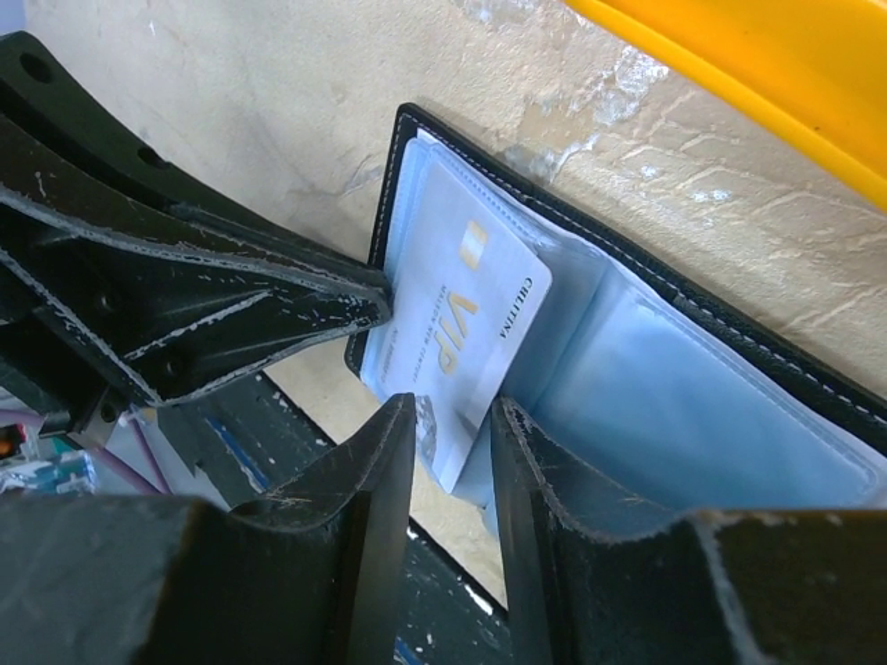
**Question:** How far sideways must you move the gripper to be aligned with the card holder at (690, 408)? Round it.
**Answer:** Right: 5 centimeters

**Question:** Along the direction of approach, how far does the pale VIP card lie ahead of the tips? Round it.
**Answer:** ~2 centimeters

**Question:** Is my end effector aligned on the pale VIP card inside 1 centimeter? Write 1 for yes and 0 for no.
**Answer:** 0

